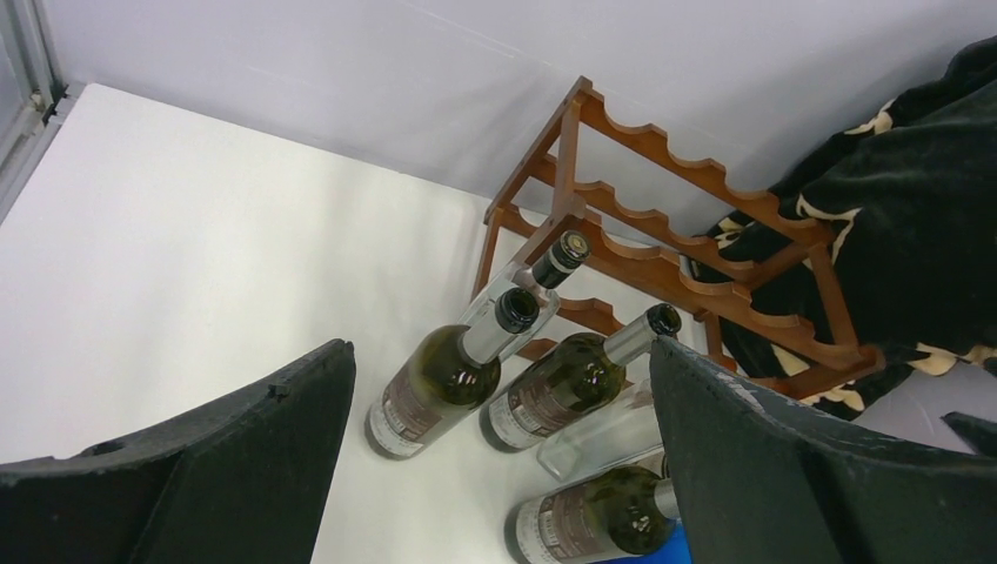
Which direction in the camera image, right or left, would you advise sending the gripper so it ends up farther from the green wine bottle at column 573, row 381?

Left.

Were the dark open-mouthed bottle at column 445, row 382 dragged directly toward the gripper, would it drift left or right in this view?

Right.

